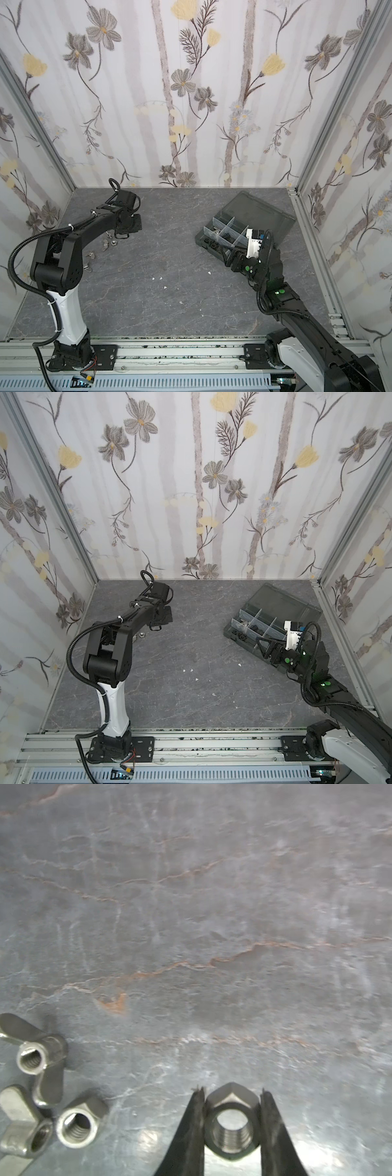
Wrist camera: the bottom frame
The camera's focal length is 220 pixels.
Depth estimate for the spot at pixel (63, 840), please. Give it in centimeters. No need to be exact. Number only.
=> 16
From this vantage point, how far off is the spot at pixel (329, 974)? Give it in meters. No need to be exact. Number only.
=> 0.14
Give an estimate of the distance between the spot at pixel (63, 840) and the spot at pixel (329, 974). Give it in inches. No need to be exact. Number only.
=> 8
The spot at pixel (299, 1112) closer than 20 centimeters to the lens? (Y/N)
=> Y.
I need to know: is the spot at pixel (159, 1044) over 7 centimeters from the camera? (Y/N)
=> Y.
